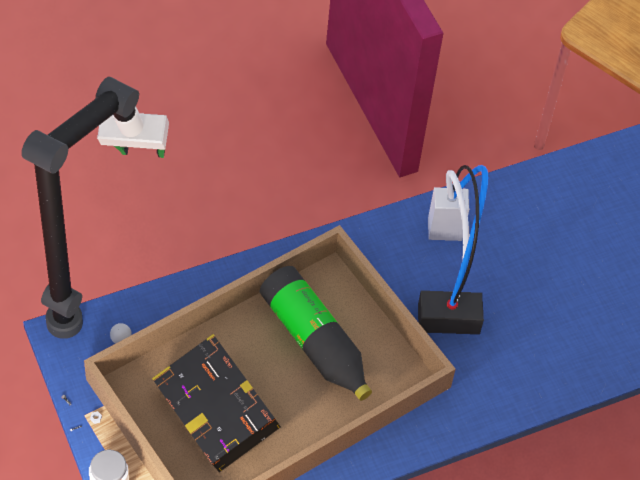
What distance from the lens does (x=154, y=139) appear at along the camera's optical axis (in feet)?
10.63

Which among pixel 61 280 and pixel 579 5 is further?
pixel 579 5

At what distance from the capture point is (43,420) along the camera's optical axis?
4094mm

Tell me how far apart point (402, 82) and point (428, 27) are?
241 mm

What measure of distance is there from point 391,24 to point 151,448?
4.883 feet

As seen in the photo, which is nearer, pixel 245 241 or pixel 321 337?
pixel 321 337

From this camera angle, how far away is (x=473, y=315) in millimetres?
3427

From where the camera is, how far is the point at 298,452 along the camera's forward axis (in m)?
3.30

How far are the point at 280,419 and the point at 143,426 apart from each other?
0.872ft

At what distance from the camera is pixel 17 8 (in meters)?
4.81

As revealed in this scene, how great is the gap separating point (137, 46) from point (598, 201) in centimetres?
161.2

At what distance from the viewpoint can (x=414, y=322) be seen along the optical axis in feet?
11.12

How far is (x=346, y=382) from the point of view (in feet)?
10.91

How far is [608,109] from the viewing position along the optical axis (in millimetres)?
4733

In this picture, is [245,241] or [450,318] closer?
[450,318]

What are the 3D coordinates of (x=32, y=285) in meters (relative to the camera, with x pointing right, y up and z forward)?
(-0.723, -0.114, 4.303)

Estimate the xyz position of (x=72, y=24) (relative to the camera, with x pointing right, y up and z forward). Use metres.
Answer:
(-0.693, 0.603, 4.787)

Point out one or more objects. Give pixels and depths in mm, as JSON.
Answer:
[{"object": "box", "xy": [216, 403], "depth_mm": 3256}]
